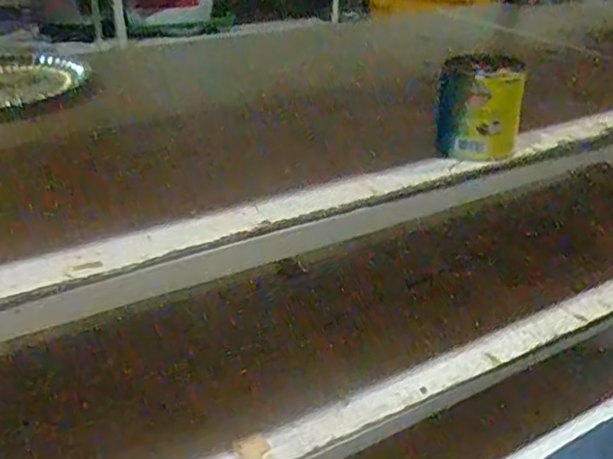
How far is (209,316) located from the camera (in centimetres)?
45.9

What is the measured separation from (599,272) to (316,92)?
0.53 m

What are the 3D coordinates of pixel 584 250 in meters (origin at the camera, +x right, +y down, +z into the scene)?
(0.343, 0.026, 0.760)

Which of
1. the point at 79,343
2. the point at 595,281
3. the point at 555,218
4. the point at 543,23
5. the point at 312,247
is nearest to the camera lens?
the point at 79,343

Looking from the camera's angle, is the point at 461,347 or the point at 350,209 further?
the point at 461,347

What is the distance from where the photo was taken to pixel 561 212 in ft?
2.17

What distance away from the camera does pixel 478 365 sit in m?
0.70

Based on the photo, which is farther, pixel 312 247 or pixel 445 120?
pixel 445 120

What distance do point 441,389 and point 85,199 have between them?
16.40 inches

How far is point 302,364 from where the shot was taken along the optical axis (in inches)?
22.00

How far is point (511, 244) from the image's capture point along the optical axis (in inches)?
25.41

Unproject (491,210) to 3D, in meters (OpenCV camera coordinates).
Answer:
(0.174, -0.018, 0.579)

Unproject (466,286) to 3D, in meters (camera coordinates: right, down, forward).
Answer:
(0.167, 0.059, 0.646)

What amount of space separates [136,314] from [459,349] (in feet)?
1.40

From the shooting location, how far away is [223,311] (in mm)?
465

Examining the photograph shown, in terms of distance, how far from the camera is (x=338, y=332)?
0.56 m

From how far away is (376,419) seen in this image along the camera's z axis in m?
0.63

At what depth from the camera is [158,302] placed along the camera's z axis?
0.42 metres

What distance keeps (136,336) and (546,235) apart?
461 millimetres

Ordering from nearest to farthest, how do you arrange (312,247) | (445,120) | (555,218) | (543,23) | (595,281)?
1. (312,247)
2. (445,120)
3. (555,218)
4. (595,281)
5. (543,23)

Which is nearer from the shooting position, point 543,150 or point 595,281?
point 543,150

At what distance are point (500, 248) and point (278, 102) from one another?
1.647ft

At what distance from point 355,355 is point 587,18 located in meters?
0.89
